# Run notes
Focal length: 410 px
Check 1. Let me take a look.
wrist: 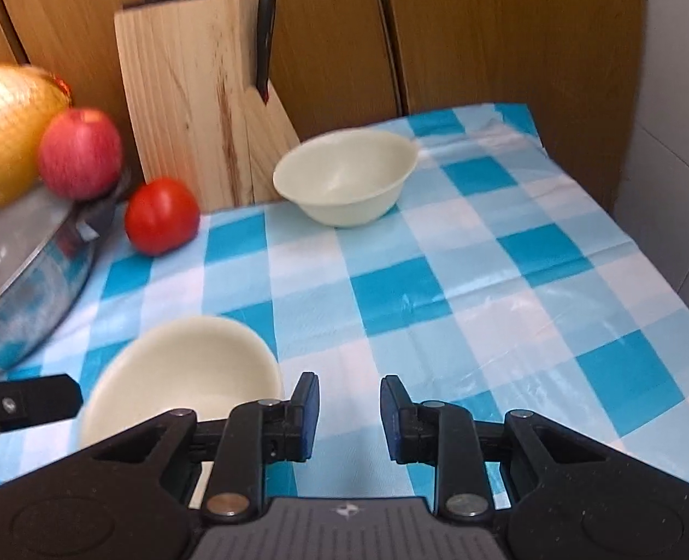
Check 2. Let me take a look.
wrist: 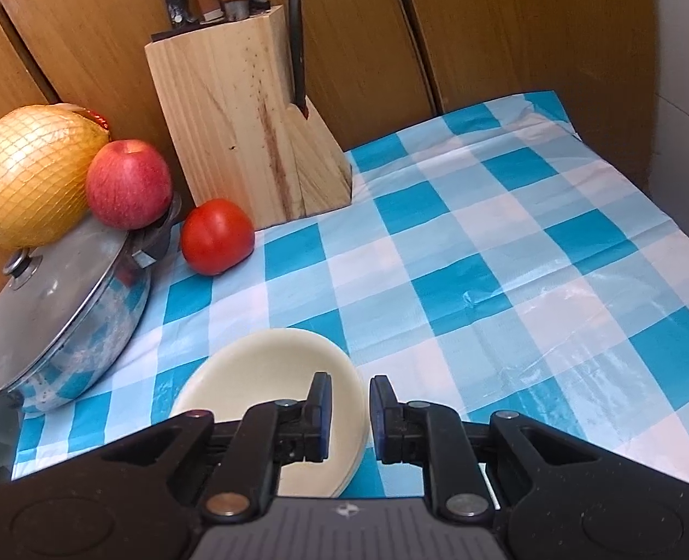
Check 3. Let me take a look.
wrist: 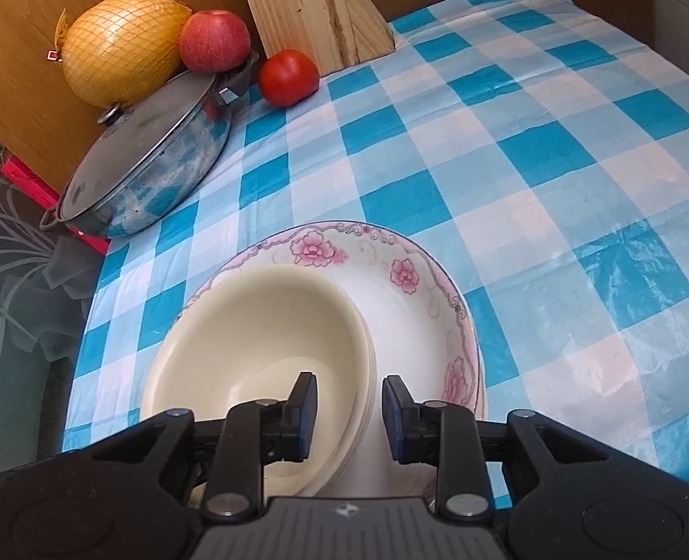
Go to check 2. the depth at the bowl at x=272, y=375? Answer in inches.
Roughly 8.9in.
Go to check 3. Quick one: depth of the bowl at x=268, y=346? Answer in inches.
I'd estimate 7.0in.
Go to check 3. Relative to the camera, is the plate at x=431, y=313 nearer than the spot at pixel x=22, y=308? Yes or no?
yes
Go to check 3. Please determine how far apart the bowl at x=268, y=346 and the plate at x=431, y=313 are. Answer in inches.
2.9in
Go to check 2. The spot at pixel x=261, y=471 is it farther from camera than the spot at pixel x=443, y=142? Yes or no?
no
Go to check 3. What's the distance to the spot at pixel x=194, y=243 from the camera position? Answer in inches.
Approximately 14.6in.
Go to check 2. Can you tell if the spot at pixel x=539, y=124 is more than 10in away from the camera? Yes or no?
yes
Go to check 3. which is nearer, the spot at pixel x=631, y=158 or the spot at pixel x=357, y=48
The spot at pixel x=631, y=158, I think.
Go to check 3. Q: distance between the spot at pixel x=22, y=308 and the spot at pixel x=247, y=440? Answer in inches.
Estimated: 33.5in.
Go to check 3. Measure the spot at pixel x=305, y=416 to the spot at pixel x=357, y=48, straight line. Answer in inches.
Somewhere around 17.9in.
